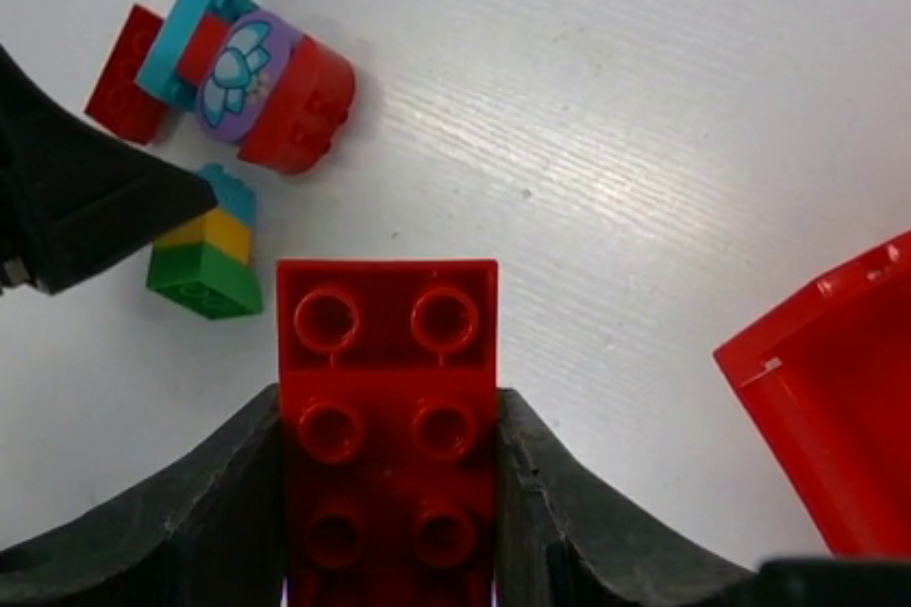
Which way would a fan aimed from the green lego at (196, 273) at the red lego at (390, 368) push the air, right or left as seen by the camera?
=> Right.
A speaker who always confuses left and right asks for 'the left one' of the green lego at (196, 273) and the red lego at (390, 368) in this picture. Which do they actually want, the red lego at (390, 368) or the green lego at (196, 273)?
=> The red lego.
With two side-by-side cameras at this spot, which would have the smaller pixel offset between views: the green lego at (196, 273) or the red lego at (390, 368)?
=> The green lego.
